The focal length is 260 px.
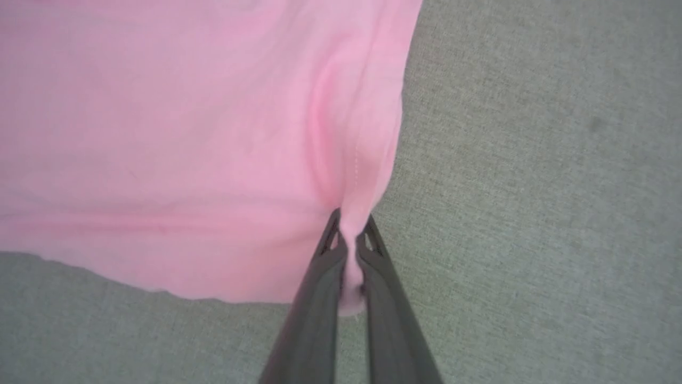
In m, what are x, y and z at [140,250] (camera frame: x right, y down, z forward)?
(-0.102, 0.031, 0.132)

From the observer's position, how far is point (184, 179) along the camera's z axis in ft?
0.431

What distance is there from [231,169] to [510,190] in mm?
141

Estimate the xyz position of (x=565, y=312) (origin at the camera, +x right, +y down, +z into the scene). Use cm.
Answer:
(11.0, 6.0, 12.6)

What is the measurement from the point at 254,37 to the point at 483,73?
4.92 inches

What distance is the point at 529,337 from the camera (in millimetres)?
125

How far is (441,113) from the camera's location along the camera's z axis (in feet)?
0.455

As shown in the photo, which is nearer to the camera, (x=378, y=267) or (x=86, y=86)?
(x=378, y=267)

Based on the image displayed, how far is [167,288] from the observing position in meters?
0.131

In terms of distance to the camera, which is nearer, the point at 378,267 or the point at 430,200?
the point at 378,267

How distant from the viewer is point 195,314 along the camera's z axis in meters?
0.131

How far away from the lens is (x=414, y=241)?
131mm

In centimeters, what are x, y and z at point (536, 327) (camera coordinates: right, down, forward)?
(9.5, 6.6, 12.6)

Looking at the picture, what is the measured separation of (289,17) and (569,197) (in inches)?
6.84

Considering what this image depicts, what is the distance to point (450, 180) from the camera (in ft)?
0.439

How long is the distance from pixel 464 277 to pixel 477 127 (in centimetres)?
7.7

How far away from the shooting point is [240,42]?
0.458ft

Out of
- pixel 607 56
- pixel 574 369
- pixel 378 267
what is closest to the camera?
pixel 378 267

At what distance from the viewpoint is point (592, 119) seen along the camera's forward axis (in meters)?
0.139

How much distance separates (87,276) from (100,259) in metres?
0.014

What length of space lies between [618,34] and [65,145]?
0.323m

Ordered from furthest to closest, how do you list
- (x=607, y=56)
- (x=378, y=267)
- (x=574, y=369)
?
(x=607, y=56) > (x=574, y=369) > (x=378, y=267)
